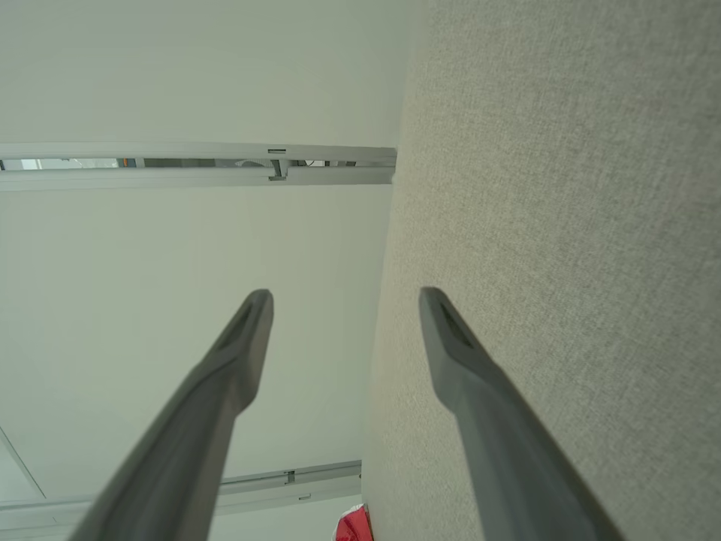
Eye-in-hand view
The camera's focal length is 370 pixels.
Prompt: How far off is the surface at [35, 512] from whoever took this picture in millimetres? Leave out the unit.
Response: 990

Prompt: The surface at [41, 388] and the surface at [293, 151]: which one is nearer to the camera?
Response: surface at [293, 151]

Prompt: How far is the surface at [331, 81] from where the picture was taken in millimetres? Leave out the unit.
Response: 681

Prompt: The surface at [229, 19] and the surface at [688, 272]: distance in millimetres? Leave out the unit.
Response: 708

